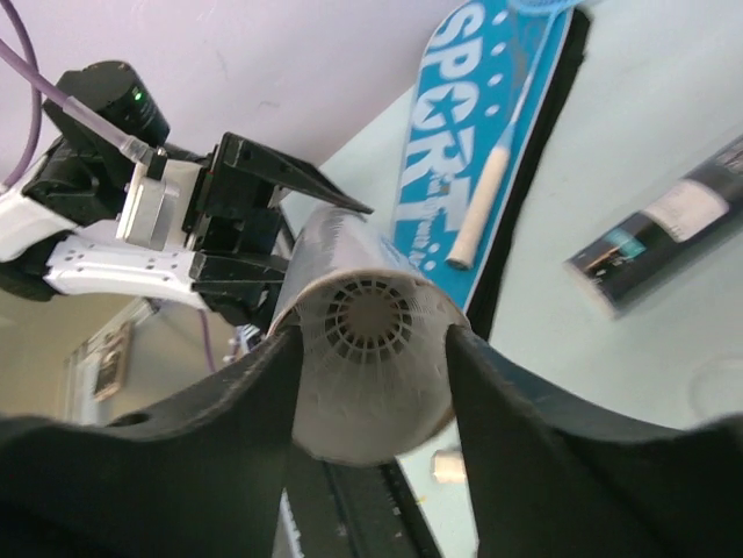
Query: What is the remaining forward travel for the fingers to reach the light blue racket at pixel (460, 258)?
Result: 26.1 centimeters.
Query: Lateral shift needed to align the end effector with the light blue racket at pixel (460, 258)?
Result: 9.5 centimeters right.
